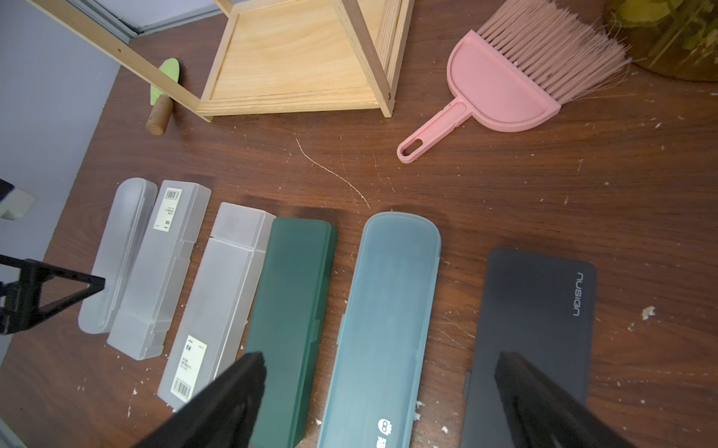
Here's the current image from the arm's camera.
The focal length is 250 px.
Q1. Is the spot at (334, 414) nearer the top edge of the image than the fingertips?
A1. no

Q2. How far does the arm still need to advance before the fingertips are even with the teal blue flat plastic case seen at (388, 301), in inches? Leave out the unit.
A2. 4.3

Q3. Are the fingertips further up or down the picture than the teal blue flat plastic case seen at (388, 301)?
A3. down

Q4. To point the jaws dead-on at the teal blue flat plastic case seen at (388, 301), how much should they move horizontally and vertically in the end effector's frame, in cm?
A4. right 1.7 and down 7.0

